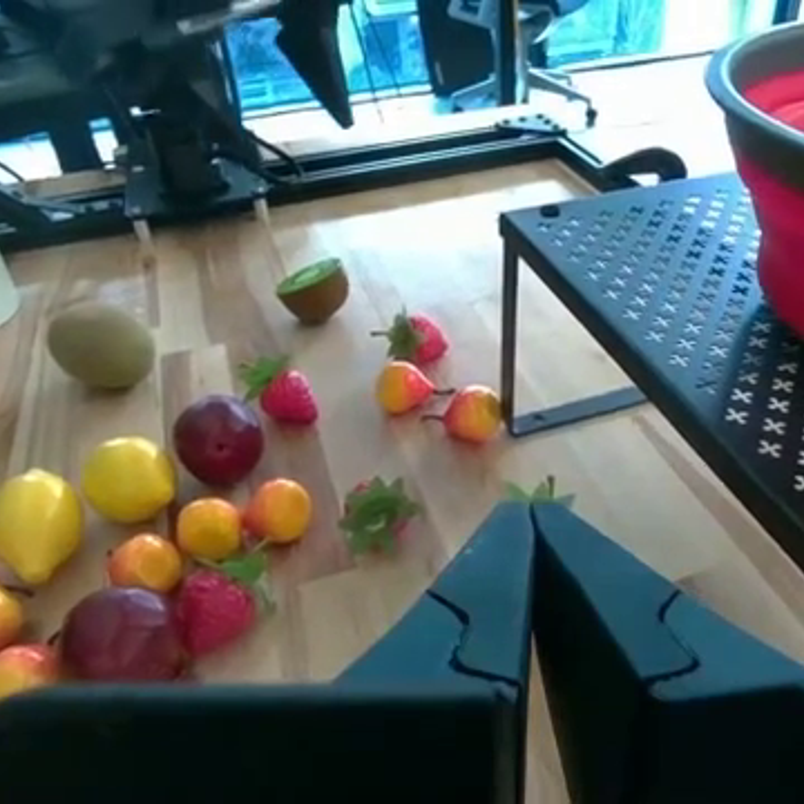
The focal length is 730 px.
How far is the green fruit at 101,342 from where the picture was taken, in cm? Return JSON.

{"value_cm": 45.4}

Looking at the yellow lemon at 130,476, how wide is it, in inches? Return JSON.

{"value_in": 1.8}

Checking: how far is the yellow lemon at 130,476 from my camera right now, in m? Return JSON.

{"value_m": 0.361}

